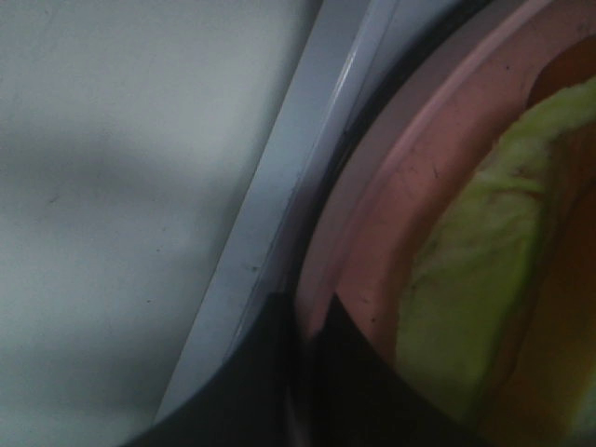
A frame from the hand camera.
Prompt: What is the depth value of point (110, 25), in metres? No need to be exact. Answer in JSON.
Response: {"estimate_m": 0.14}

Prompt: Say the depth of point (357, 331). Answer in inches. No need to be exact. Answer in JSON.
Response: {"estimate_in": 4}

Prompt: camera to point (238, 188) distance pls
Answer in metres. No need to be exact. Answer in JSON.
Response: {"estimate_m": 0.18}

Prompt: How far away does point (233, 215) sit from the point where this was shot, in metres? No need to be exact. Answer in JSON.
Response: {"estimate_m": 0.18}

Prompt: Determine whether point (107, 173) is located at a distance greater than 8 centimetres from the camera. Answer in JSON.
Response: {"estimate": true}

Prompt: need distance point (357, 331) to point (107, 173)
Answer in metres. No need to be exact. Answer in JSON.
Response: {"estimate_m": 0.11}

